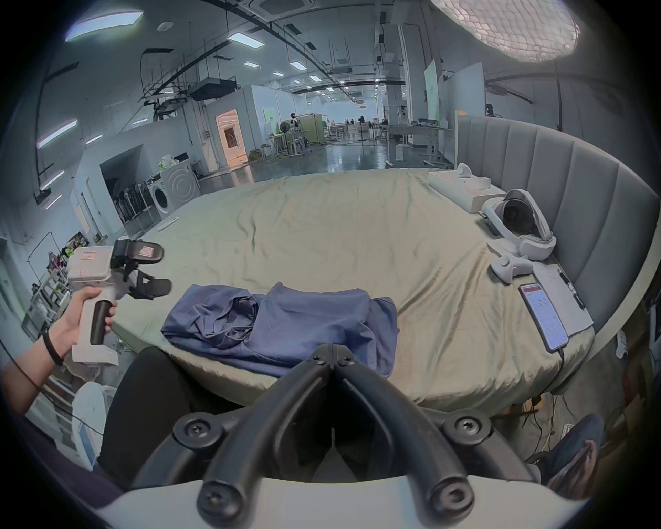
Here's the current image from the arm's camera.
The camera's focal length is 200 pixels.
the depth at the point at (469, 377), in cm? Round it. Its depth is about 20 centimetres.
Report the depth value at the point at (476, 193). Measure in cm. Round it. Somewhere near 52 centimetres.
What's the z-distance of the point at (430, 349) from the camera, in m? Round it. Approximately 0.25 metres.
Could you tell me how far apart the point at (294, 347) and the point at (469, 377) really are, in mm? The distance is about 252 millimetres.
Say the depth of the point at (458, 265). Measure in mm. Depth: 368 millimetres.
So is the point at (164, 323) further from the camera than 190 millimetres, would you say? yep
